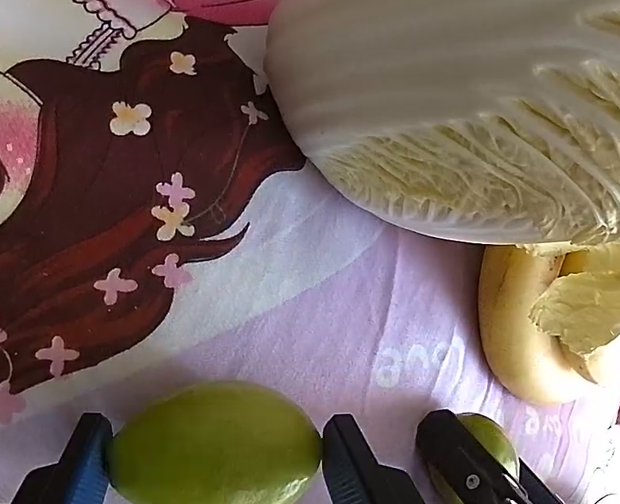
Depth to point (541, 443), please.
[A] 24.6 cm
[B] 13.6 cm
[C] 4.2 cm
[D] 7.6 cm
A
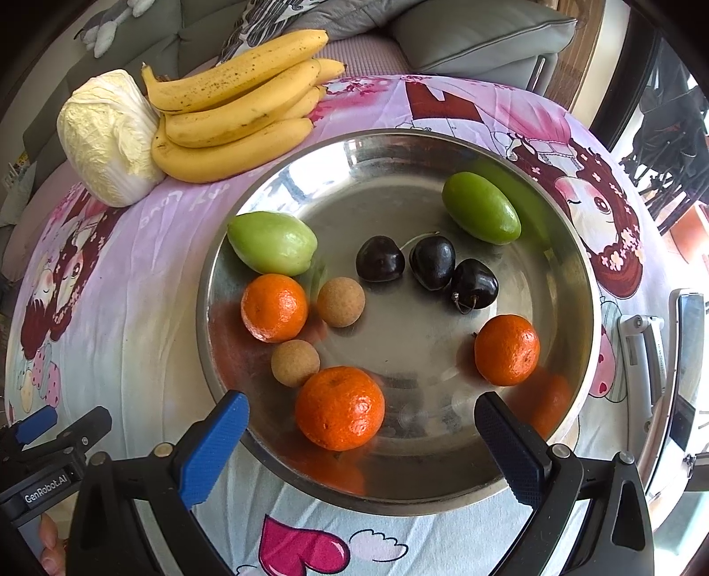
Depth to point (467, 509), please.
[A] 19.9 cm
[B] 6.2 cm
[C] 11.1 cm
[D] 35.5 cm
C
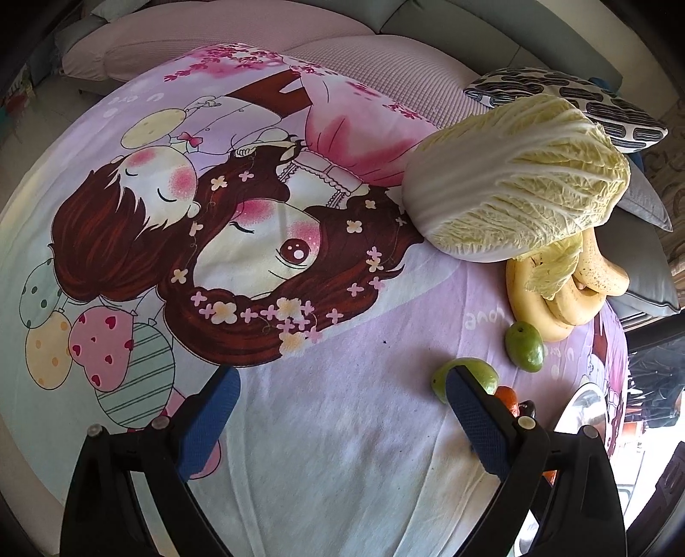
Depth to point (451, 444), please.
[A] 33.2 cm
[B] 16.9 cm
B
